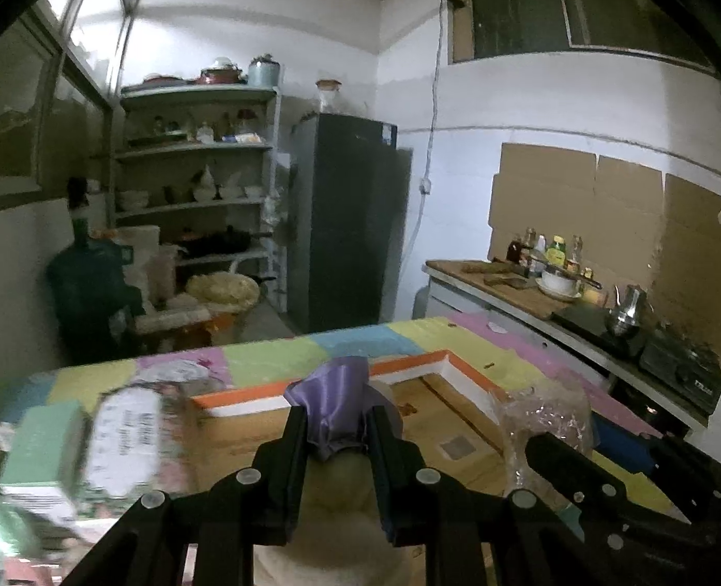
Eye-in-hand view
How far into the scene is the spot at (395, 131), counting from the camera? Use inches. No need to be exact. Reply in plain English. The camera sees the spot at (395, 131) at a depth of 73 in.
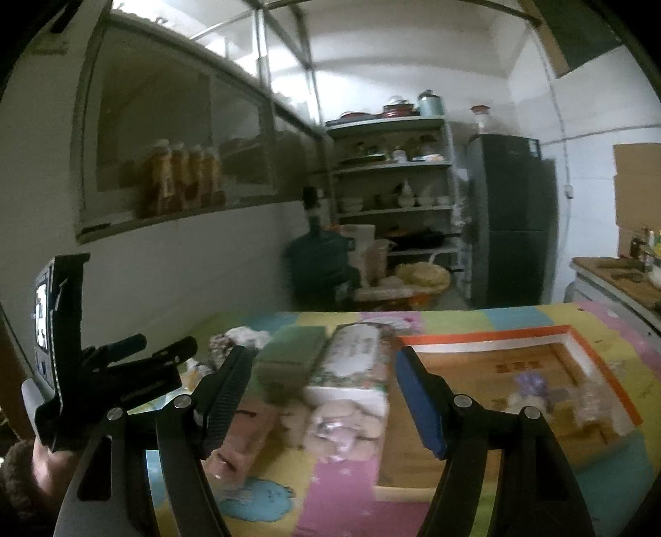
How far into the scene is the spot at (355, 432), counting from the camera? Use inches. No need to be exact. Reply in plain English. The camera sees the spot at (355, 432) at a depth of 8 in.
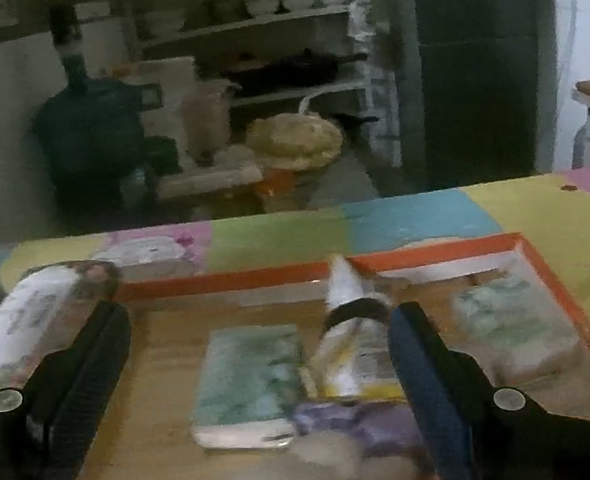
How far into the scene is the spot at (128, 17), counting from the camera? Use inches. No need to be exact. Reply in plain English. The camera sees the spot at (128, 17) at a depth of 66 in.
